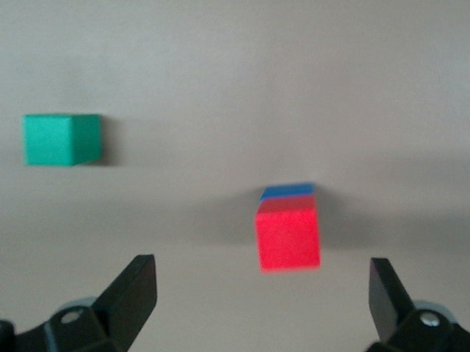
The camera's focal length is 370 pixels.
Between the red block @ 284,219 and the blue block @ 299,188, the one more in the foreground is the red block.
The width across the red block @ 284,219 works out to 2.0 inches.
The straight-line distance between the blue block @ 299,188 and the red block @ 284,219 is 2.9 inches.
